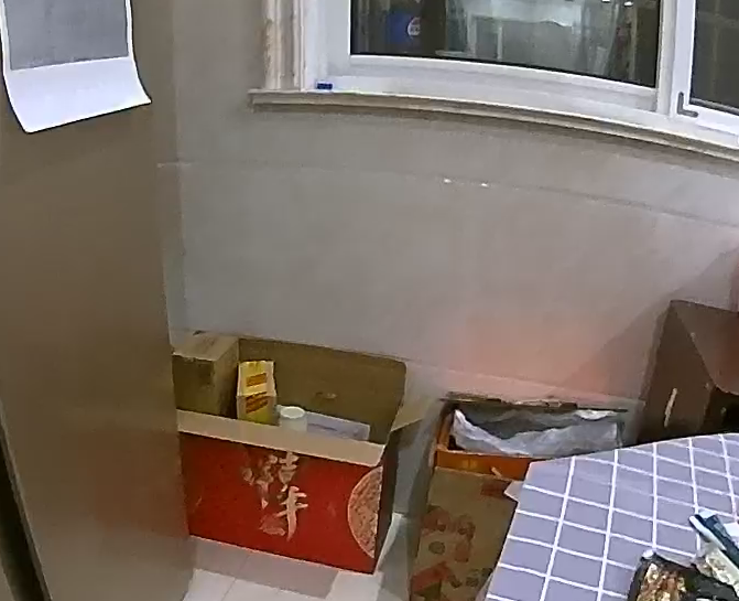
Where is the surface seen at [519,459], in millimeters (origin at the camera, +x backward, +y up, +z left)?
(-1130, -264, -262)

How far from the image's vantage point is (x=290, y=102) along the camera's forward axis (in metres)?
1.236

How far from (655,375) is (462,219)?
46.5 cm

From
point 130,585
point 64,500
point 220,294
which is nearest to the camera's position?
point 64,500

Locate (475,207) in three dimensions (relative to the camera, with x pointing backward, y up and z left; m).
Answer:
(-1.252, 0.175, -0.197)

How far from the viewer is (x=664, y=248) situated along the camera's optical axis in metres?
1.188

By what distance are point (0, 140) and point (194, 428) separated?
0.747m

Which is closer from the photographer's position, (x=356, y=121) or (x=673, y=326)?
(x=673, y=326)

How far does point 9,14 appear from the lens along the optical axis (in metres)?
0.572

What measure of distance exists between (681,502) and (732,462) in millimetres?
109

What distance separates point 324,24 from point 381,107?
0.227 metres

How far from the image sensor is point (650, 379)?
1269 millimetres

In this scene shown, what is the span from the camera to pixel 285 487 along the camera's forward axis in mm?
1272

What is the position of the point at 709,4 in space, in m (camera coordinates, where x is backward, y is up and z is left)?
(-1.116, 0.598, -0.669)

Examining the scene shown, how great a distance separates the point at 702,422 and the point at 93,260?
2.771ft

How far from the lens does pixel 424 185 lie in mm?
1258

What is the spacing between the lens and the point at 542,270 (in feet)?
4.132

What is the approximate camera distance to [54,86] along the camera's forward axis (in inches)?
25.93

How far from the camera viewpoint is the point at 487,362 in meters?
1.342

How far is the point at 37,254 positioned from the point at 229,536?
34.19 inches

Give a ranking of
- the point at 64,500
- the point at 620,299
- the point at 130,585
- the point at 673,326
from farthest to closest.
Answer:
the point at 620,299, the point at 673,326, the point at 130,585, the point at 64,500

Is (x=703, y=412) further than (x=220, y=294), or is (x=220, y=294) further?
(x=220, y=294)
